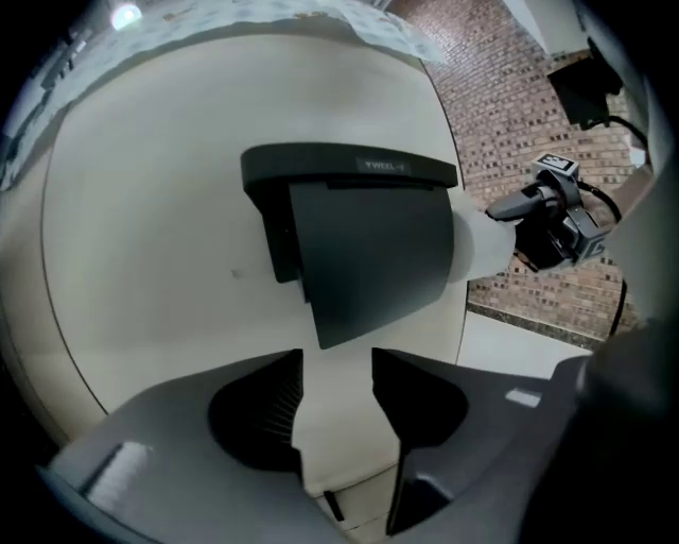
Q: Tell me whether the black holder near [361, 239] is closer to the camera than the toilet paper roll near [483, 243]. Yes or no?
A: Yes.
Q: Distance of pixel [223, 330] from the lens, in cm? No need to be exact. Use a full sentence.
A: As far as I can tell, pixel [223, 330] is 16 centimeters from the camera.
Q: Does the camera see pixel [324, 381] from a shorter distance than pixel [470, 335]? Yes or no?
A: Yes.
Q: Range to pixel [321, 138], in cm? No need to be exact. Use a full sentence.
A: The distance from the camera to pixel [321, 138] is 17 centimeters.
Q: Please give distance of the black holder near [361, 239] from the toilet paper roll near [483, 243]. Answer in cm. No need to be exact. Use a full sentence.
A: The real-world distance between the black holder near [361, 239] and the toilet paper roll near [483, 243] is approximately 18 centimeters.
